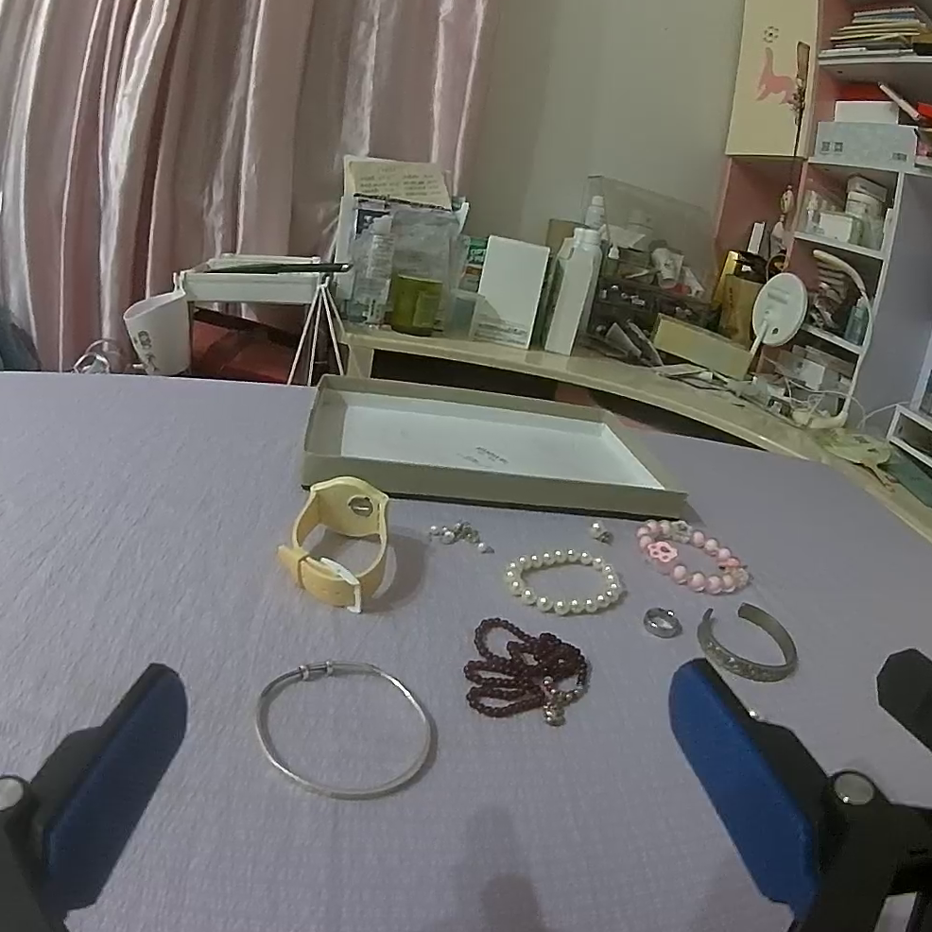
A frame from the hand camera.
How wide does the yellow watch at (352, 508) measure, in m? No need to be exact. Around 0.06 m across.
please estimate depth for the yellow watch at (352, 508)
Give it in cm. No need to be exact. The depth is 34 cm.
